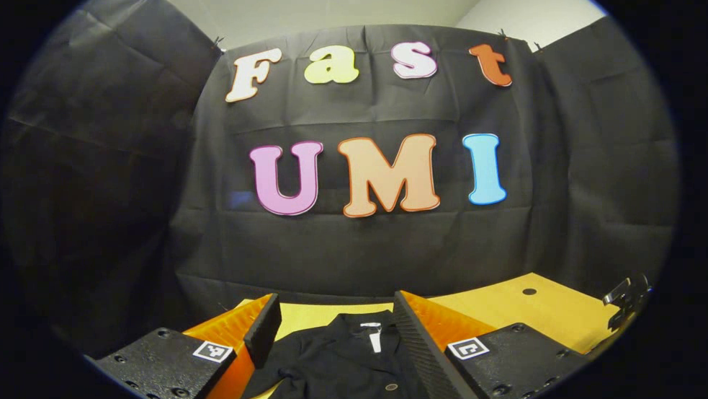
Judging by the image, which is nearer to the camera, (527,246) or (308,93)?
(527,246)

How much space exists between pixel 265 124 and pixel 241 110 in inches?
6.84

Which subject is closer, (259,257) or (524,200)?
(524,200)

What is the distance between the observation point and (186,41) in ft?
1.789

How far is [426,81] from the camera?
73.2 cm

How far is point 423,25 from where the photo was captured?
73.4 centimetres

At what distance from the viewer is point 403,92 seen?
2.453 ft

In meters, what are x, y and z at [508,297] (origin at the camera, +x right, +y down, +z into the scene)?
(0.471, 0.343, 0.513)

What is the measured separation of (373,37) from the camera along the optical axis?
774mm

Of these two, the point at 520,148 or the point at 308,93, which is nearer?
the point at 520,148

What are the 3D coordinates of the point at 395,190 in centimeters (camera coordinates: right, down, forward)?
(13.9, -3.4, 74.6)

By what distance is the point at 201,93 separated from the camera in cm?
80.7

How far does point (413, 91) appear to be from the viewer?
741mm

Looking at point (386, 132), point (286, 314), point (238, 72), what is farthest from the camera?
point (238, 72)

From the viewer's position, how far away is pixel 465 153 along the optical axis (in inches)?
28.28

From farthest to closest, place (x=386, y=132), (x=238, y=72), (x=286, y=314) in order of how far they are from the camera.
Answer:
1. (x=238, y=72)
2. (x=386, y=132)
3. (x=286, y=314)

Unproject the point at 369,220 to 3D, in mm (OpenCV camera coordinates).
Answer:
(51, 79, 753)

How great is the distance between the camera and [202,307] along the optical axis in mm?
758

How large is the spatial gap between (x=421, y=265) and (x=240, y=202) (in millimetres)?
722

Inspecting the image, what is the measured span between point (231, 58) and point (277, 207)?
0.971m

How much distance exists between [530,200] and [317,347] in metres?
0.820

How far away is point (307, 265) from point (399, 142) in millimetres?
579

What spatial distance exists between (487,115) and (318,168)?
671 millimetres
